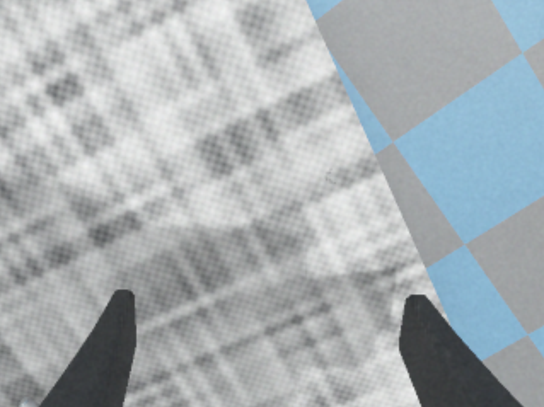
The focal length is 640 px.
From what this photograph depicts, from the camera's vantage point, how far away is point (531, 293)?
0.148 metres

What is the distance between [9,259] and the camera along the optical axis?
0.138 metres

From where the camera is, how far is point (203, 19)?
0.399 ft

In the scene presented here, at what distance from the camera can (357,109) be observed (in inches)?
5.14

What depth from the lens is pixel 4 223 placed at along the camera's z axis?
13.5 centimetres

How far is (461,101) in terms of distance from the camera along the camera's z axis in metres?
0.131

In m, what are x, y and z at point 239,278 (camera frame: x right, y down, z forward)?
(-0.007, 0.017, 0.142)

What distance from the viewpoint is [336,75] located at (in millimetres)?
126

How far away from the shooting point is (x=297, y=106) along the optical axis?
12.8cm

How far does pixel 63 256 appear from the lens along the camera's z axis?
13.9 cm
